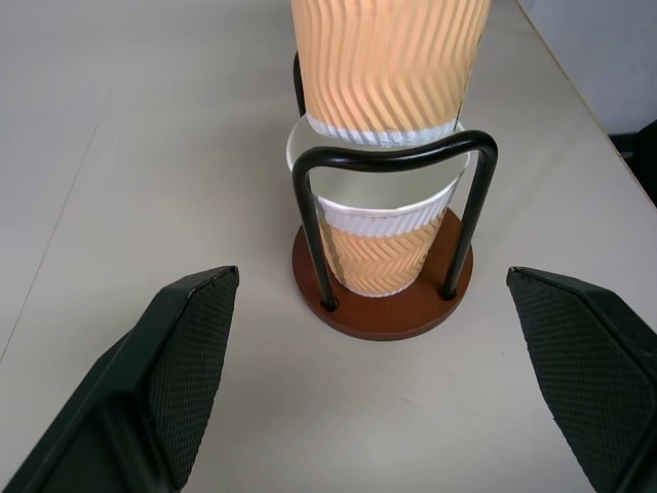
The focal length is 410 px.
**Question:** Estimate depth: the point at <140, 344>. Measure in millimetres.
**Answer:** 65 millimetres

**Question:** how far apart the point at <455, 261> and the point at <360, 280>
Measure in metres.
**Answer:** 0.046 metres

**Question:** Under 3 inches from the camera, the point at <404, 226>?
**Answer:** No

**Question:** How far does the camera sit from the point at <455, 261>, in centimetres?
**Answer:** 19.2 centimetres

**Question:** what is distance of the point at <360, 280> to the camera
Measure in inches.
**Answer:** 8.0 inches

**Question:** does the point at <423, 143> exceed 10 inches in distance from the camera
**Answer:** No

